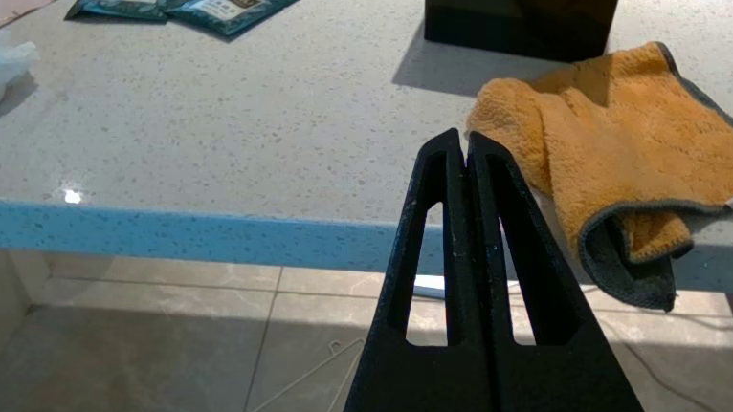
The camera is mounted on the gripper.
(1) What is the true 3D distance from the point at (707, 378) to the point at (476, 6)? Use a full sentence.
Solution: The distance from the point at (707, 378) to the point at (476, 6) is 98.4 cm.
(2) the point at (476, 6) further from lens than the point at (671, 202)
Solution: yes
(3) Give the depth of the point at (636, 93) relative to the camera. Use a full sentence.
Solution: In this image, the depth of the point at (636, 93) is roughly 39.2 cm.
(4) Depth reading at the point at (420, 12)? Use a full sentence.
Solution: Measured from the camera, the point at (420, 12) is 48.5 cm away.
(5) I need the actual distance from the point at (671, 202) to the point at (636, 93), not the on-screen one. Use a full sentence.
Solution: The distance separating the point at (671, 202) and the point at (636, 93) is roughly 12.3 cm.
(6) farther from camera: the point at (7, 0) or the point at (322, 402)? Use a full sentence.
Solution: Of the point at (7, 0) and the point at (322, 402), the one farther from the camera is the point at (322, 402).
